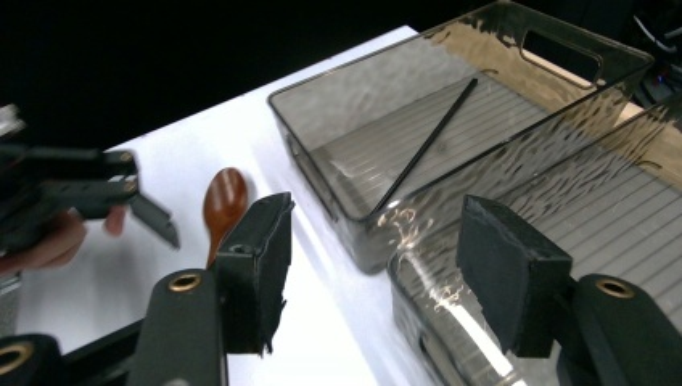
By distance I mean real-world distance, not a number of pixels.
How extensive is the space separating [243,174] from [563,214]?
28.4cm

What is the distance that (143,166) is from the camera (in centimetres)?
38.1

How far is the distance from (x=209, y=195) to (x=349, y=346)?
178 mm

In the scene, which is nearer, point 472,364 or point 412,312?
point 412,312

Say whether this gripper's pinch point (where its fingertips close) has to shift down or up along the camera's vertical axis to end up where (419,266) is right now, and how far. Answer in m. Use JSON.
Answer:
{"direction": "down", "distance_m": 0.037}

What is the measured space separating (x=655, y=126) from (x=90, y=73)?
0.624 meters

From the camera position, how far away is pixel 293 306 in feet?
0.841

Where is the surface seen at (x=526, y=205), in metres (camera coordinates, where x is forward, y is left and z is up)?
(0.231, -0.123, -0.008)

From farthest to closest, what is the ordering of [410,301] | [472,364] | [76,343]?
[76,343]
[472,364]
[410,301]

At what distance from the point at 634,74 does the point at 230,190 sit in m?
0.327

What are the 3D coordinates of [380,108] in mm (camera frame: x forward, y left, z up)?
(363, -41, 88)

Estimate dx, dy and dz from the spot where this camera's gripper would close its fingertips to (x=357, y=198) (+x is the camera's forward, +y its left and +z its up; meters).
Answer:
(0.196, -0.006, 0.002)

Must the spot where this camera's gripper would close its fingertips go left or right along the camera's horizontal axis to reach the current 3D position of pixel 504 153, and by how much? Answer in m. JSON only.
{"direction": "right", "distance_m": 0.099}

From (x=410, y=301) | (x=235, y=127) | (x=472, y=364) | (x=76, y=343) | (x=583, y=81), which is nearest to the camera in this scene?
(x=410, y=301)

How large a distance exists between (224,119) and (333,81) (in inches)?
6.43

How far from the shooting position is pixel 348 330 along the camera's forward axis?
23.9 centimetres

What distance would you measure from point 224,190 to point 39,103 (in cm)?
36.2

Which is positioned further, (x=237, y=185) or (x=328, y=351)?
(x=237, y=185)

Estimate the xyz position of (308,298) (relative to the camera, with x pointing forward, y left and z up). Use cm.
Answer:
(25.8, 2.4, -7.8)

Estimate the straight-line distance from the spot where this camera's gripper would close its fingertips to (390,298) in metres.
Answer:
0.155

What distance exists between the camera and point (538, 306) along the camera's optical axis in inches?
2.78

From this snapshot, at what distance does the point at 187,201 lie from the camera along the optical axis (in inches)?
13.33

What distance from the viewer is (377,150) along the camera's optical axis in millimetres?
342

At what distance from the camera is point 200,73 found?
20.98 inches

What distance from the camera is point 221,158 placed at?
0.371 meters

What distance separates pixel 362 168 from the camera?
0.331 meters
